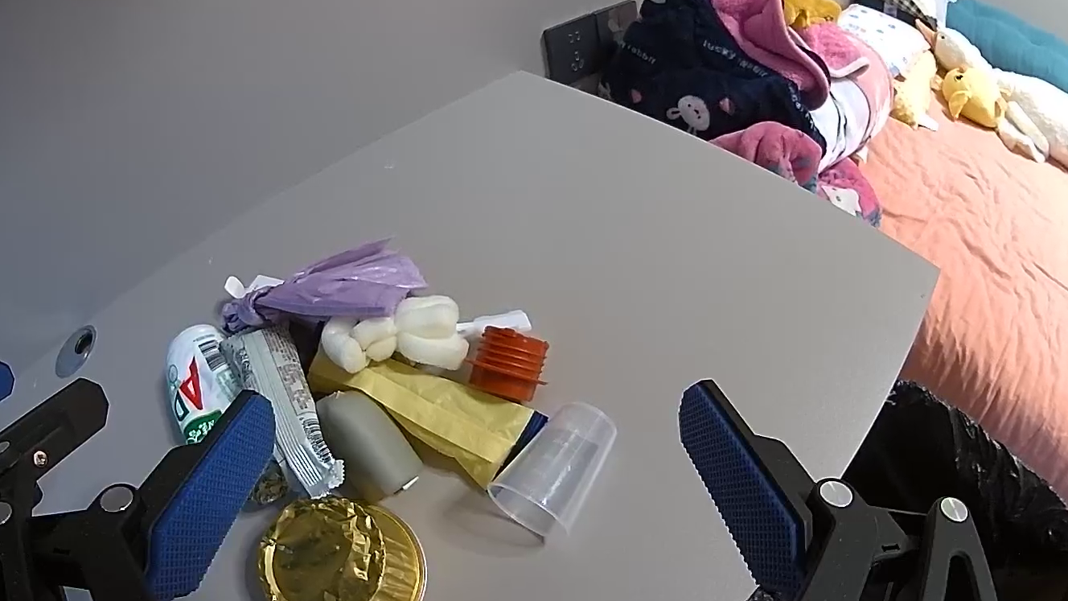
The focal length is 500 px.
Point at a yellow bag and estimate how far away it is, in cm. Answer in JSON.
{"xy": [443, 407], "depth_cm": 23.8}
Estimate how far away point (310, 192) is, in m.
0.462
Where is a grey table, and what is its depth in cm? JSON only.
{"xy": [637, 259], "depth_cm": 31.9}
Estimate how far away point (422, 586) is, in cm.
19.2
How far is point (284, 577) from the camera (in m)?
0.176
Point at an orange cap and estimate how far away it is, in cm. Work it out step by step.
Position in the image: (508, 359)
Opposite edges: (473, 351), (540, 377)
Size in the image = sqrt((540 - 473)^2 + (377 - 351)^2) = 72 px
Physical size: about 3.7 cm
Distance = focal length * physical size / size in the image = 500 * 3.7 / 72 = 25.7 cm
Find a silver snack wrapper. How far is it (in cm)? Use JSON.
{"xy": [286, 402], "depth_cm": 22.5}
